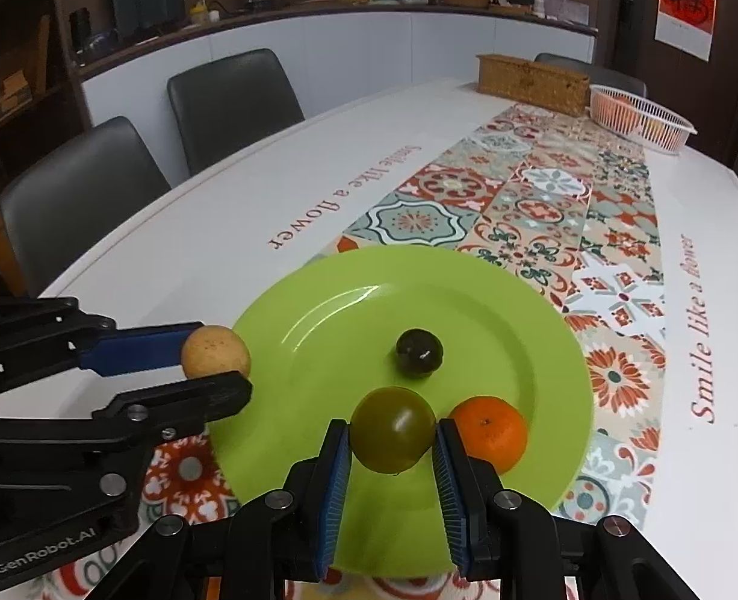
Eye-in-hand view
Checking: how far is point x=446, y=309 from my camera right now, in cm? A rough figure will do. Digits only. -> 25
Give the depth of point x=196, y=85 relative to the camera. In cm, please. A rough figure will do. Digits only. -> 79
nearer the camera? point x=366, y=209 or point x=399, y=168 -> point x=366, y=209
